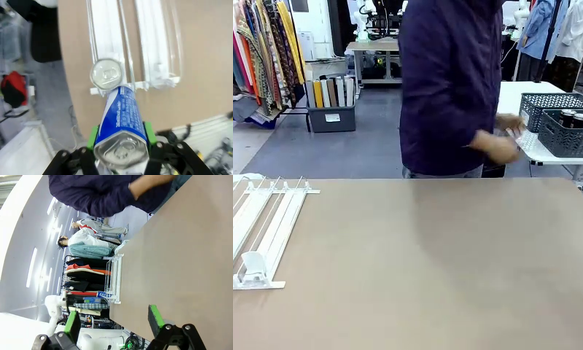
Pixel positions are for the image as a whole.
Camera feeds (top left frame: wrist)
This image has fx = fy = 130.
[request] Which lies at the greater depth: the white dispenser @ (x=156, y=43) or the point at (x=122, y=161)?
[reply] The white dispenser @ (x=156, y=43)
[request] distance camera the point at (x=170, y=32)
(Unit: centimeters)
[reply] 31.4 cm
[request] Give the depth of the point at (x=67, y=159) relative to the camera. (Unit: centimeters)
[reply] 8.9 cm
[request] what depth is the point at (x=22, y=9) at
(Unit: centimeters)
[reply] 55.1 cm
